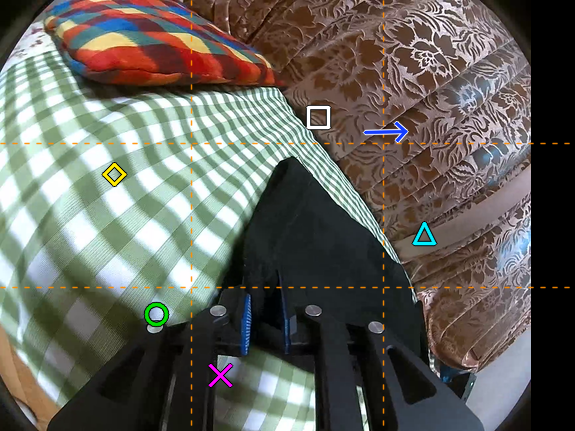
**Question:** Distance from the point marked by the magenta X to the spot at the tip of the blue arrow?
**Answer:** about 53.7 centimeters

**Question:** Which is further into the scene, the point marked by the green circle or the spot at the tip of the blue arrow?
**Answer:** the spot at the tip of the blue arrow

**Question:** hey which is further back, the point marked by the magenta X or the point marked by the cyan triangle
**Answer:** the point marked by the cyan triangle

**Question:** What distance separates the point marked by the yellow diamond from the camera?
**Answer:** about 9.1 centimeters

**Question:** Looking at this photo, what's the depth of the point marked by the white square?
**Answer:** about 43.7 centimeters

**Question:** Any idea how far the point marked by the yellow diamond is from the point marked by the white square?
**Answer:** about 46.5 centimeters

